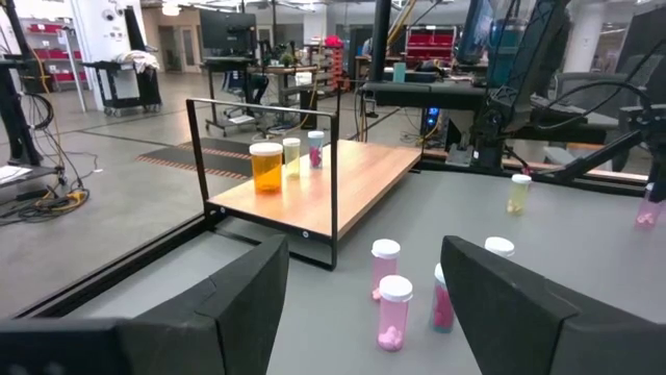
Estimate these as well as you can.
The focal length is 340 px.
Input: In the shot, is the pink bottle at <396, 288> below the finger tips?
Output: yes
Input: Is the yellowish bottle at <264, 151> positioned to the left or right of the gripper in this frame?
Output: left
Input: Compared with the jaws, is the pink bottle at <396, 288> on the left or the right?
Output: right
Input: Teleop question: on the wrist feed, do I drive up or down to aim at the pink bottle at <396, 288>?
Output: down
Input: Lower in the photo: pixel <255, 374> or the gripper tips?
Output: pixel <255, 374>
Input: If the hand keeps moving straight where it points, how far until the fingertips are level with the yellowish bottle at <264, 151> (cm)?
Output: 36.7 cm
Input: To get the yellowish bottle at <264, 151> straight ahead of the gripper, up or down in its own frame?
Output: down
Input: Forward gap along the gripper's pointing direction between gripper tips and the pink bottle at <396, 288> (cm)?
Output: 13.1 cm
